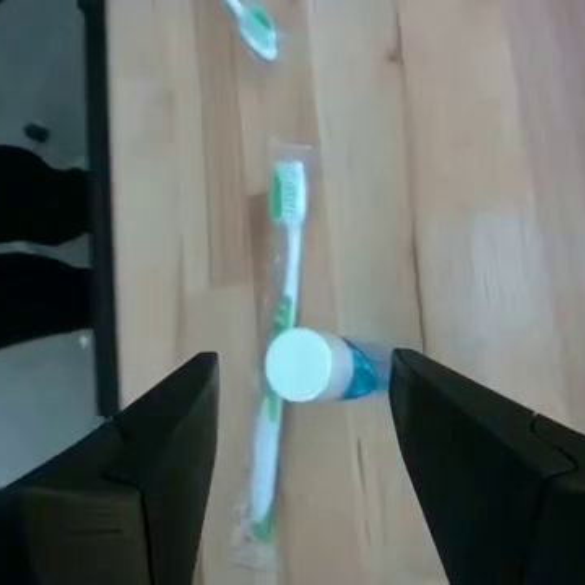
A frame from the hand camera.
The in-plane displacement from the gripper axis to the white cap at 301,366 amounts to 0.1 cm right and 2.3 cm down.
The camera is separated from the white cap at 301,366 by 16.2 cm.
